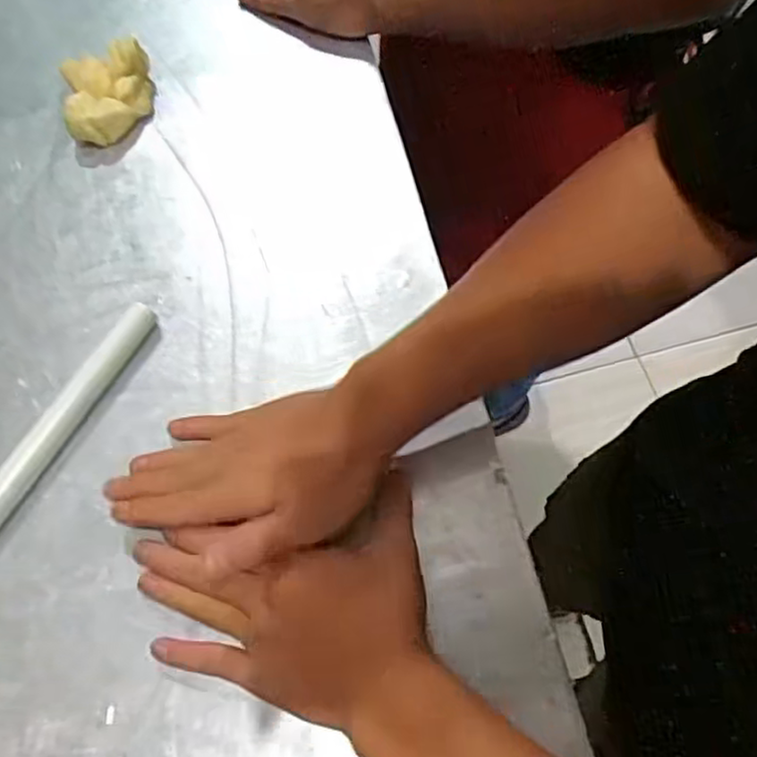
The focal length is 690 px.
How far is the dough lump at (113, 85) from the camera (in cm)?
52.5
